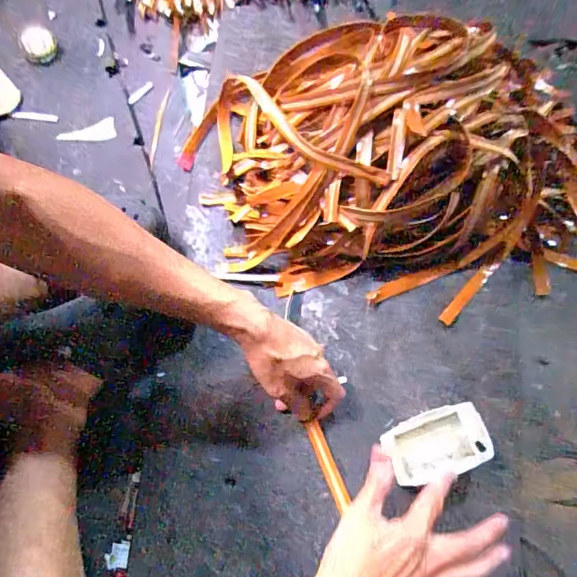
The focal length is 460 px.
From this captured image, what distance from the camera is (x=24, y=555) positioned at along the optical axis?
0.397 metres

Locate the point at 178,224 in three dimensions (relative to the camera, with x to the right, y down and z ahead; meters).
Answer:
(-0.145, -0.080, 0.616)

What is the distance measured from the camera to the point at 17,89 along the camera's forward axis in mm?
678

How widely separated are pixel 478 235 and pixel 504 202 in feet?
0.163

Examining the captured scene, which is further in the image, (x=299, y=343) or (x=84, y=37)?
(x=84, y=37)

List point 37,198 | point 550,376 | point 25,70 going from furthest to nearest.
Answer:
point 25,70 → point 550,376 → point 37,198

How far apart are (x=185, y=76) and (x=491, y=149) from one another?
459 mm

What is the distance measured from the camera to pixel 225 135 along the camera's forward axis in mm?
647

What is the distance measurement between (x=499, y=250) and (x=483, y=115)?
15.6cm

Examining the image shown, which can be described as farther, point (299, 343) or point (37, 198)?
point (299, 343)

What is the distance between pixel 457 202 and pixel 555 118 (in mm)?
234

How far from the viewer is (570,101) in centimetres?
68.8

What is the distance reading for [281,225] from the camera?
57.3 centimetres

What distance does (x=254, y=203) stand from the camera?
59.8 cm

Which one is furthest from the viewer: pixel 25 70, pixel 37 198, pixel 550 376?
pixel 25 70

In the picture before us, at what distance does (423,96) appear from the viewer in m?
0.530

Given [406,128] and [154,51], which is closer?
[406,128]

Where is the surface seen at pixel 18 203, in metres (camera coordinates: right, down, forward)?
(-0.190, -0.057, 0.328)

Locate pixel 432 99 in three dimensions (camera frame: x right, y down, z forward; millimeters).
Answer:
(155, -199, 530)

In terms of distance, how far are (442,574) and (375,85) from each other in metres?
0.490

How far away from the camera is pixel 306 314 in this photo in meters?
0.568

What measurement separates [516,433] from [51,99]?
75.4 cm

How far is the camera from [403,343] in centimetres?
56.3
